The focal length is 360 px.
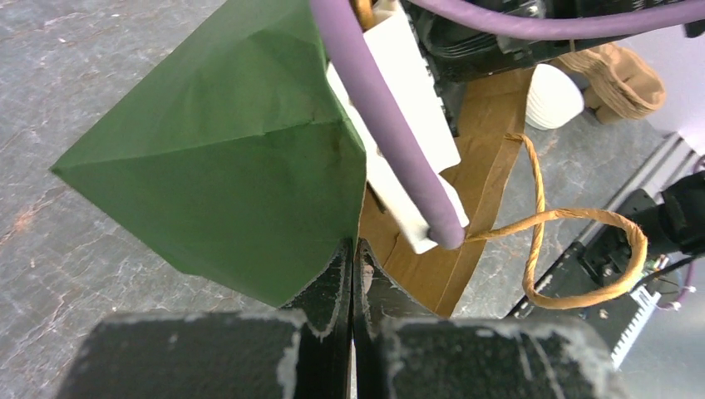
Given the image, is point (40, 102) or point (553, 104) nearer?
point (40, 102)

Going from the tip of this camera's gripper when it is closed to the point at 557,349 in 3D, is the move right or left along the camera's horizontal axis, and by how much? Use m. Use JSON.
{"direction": "right", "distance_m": 0.019}

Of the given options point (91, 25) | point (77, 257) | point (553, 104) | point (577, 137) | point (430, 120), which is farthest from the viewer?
point (577, 137)

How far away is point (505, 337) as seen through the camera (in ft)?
0.105

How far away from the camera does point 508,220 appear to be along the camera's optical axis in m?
0.452

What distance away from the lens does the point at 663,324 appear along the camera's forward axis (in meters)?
0.467

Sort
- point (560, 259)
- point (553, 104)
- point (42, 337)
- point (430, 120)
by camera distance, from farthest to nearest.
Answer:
point (553, 104), point (560, 259), point (42, 337), point (430, 120)

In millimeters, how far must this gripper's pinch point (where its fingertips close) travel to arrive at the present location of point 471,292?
293

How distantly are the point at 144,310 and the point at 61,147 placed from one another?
0.551 feet

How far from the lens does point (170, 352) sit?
0.031 meters

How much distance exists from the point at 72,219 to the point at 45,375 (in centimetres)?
12.0

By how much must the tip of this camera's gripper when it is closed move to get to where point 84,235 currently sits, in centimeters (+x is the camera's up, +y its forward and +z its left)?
(-1.1, 15.3, 23.0)

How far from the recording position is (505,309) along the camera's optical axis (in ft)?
1.327

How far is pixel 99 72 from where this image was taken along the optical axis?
358 mm

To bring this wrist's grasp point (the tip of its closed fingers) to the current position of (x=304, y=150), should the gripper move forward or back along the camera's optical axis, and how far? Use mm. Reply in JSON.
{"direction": "back", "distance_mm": 30}

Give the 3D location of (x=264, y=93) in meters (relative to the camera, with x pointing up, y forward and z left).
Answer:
(0.038, 0.126, 0.033)

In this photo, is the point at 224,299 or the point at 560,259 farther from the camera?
the point at 560,259

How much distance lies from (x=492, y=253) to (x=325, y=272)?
367 millimetres

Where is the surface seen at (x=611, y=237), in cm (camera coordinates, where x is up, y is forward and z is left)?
(-5.0, 48.9, -34.7)

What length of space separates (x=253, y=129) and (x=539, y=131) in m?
0.519

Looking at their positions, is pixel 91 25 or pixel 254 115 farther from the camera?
pixel 91 25

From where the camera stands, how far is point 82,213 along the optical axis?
1.010 feet

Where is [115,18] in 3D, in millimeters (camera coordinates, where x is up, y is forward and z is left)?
(197, 385, 263)

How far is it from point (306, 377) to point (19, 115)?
1.375ft

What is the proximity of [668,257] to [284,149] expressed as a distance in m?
0.592

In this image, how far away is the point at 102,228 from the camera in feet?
1.012

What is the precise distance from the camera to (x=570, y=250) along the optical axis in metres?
0.466
